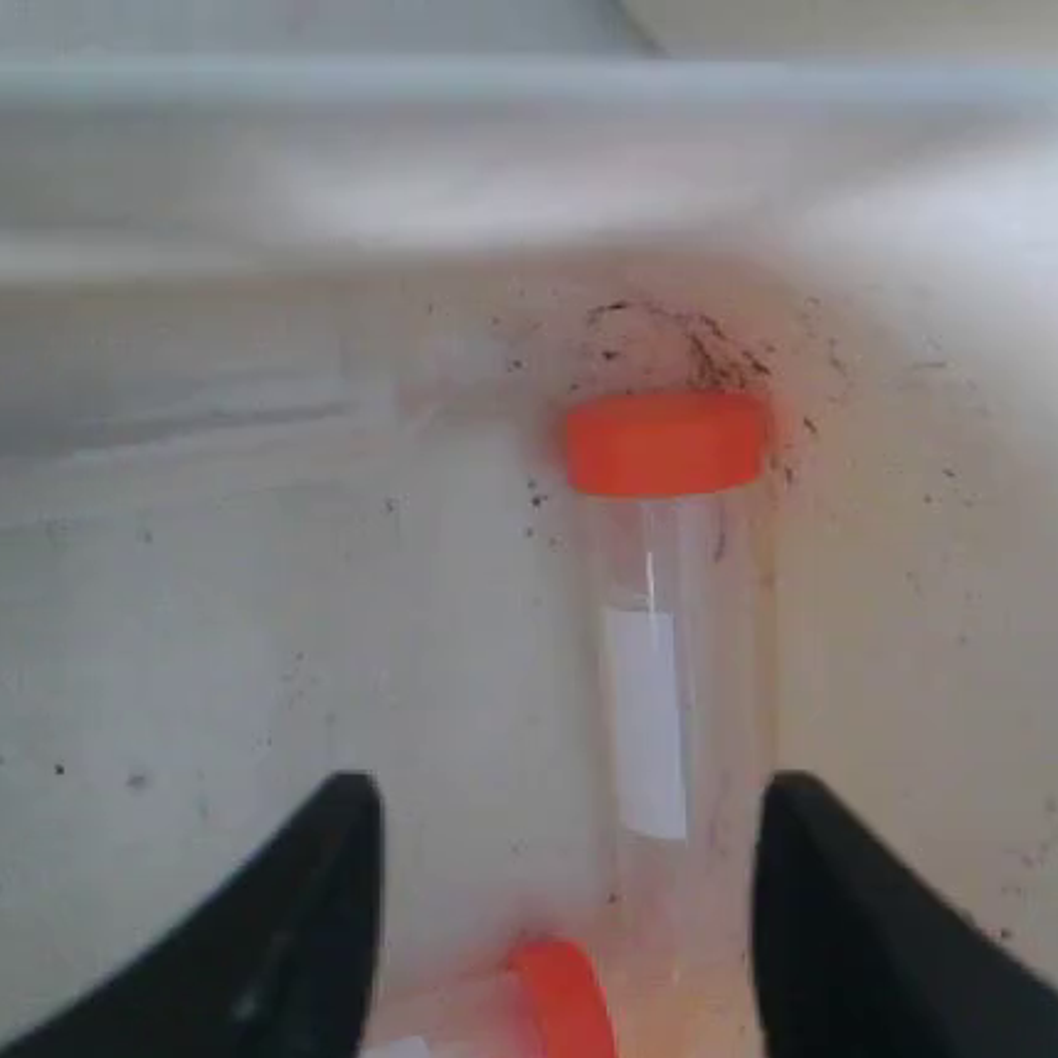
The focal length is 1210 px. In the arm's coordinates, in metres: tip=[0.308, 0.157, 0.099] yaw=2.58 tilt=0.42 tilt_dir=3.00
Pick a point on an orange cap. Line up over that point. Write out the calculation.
Orange cap: at (667, 442)
Spot straight below the gripper: (351, 617)
Offset right in the image ≈ 0.048 m
Offset up in the image ≈ 0.033 m
Image right, in the arm's axes = (cos(yaw), sin(yaw)) = (cos(2.58), sin(2.58)) = (-0.846, 0.533)
Image up, in the arm's axes = (-sin(yaw), cos(yaw)) = (-0.533, -0.846)
Move = offset right * image right + offset up * image up = 0.048 * (-0.846, 0.533) + 0.033 * (-0.533, -0.846) = (-0.058, -0.002) m
Target = tip + move = (0.308, 0.157) + (-0.058, -0.002) = (0.250, 0.155) m
Length of the move = sqrt((-0.058)^2 + (-0.002)^2) = 0.058 m
Lined up before moving (within 0.02 m)? 0.058 >= 0.02, so no
